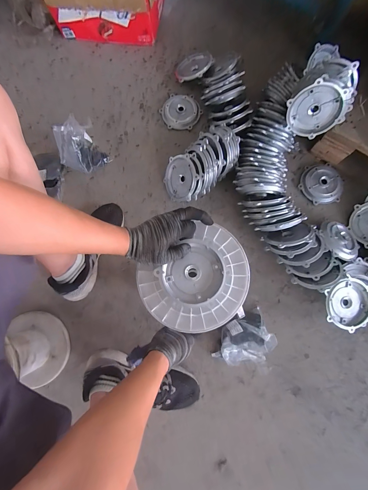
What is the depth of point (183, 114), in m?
0.75
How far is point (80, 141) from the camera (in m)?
0.62
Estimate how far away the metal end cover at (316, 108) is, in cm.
58.4
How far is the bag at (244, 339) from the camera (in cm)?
60.2
